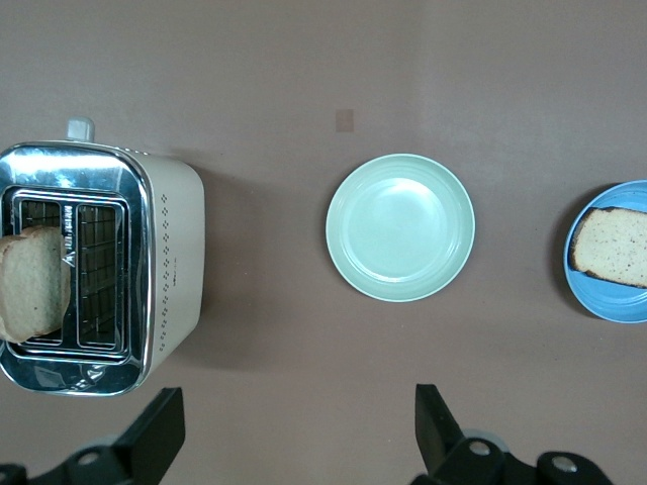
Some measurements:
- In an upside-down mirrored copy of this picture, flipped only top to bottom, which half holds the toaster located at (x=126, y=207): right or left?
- Left.
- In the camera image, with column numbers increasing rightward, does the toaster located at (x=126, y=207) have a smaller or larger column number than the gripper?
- Smaller.
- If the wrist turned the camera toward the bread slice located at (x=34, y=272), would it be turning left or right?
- Left.
